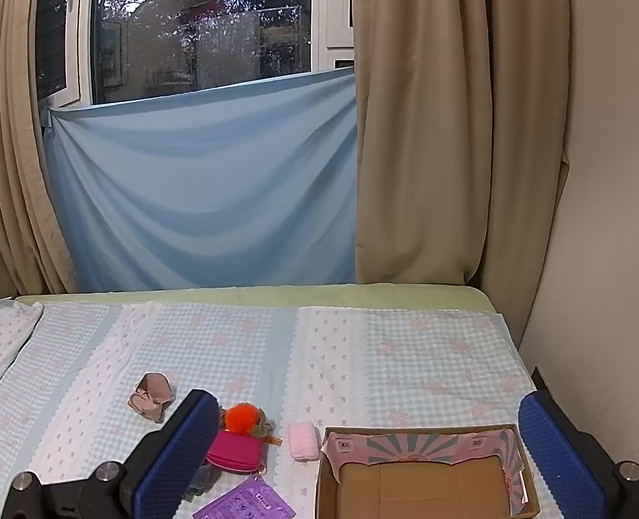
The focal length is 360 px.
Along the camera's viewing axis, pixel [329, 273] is 120.0 cm out.
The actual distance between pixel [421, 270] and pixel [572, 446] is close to 95.3 cm.
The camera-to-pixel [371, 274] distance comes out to 103.3 cm.
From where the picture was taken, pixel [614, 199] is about 57.3 cm away.
